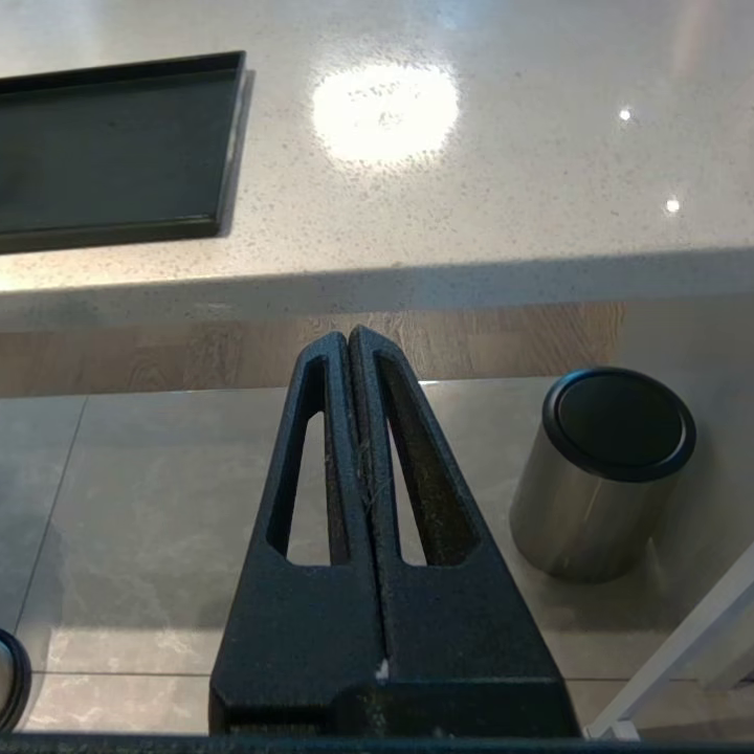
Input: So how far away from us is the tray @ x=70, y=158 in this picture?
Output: Around 53.2 centimeters
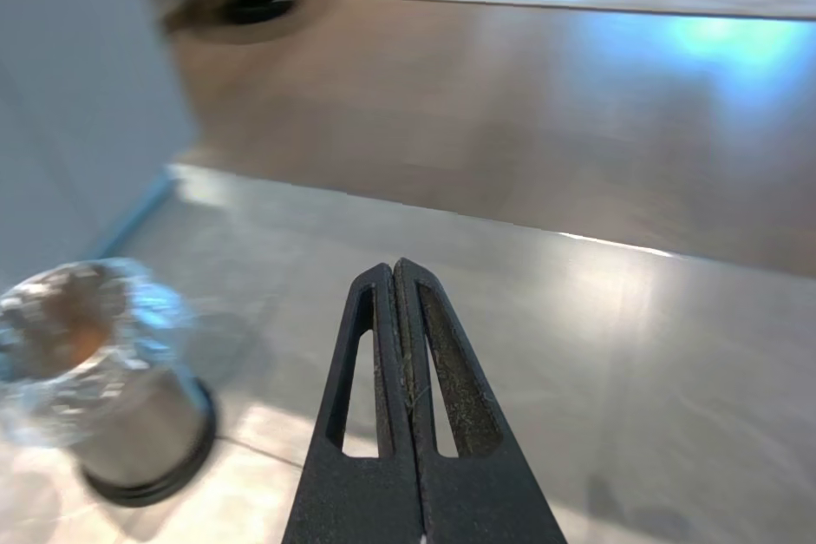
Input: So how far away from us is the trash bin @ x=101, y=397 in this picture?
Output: Around 60.4 centimeters
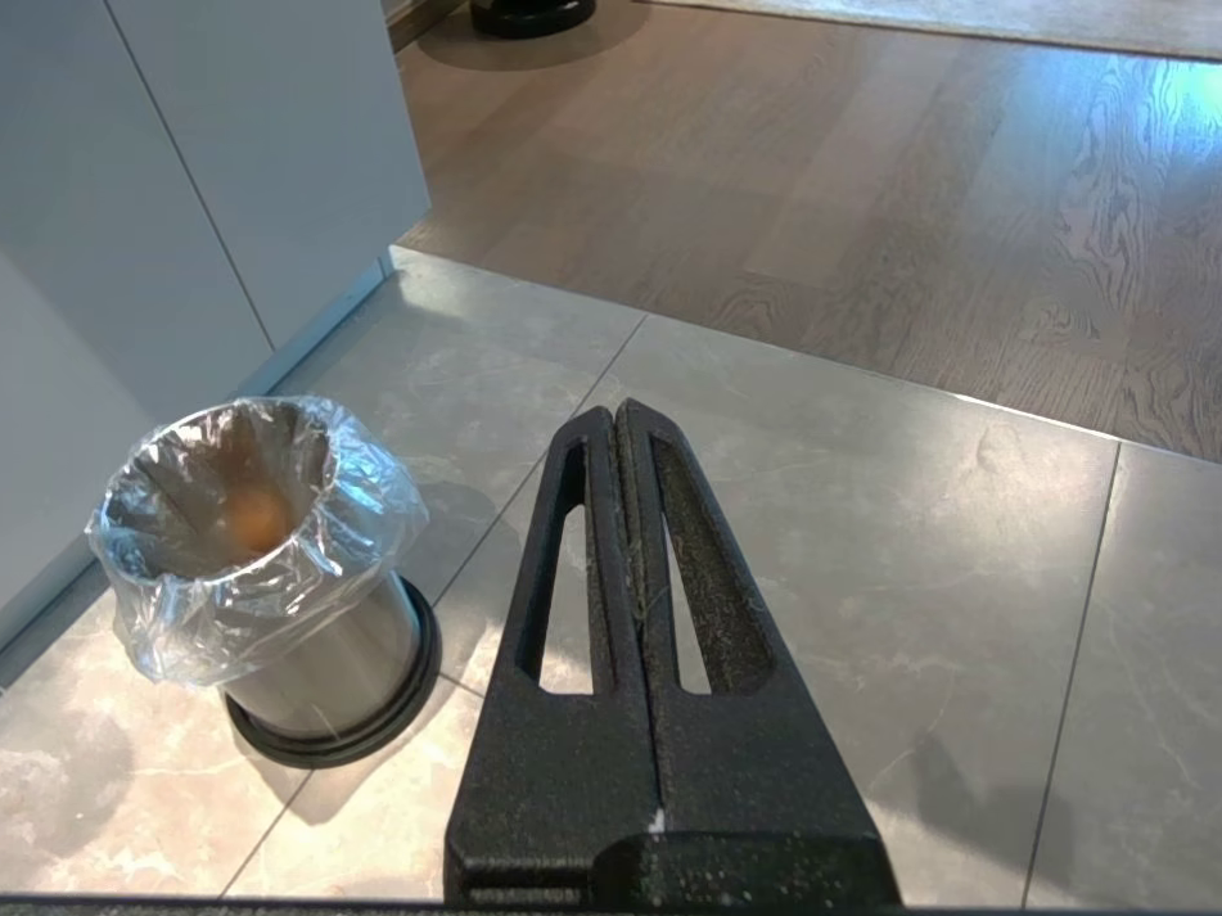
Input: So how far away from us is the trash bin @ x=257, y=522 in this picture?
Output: Around 74.9 centimeters
